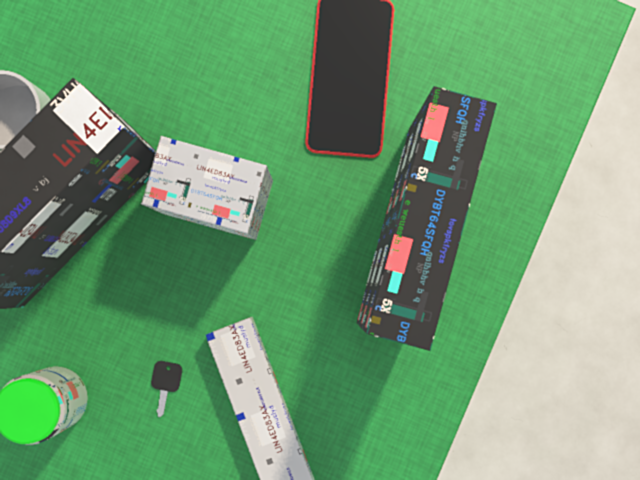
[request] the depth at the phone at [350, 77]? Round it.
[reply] 1.3 metres
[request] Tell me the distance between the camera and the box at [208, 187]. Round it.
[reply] 1.1 metres
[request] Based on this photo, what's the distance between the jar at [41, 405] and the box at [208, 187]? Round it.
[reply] 0.2 metres
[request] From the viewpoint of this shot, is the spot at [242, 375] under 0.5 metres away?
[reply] no
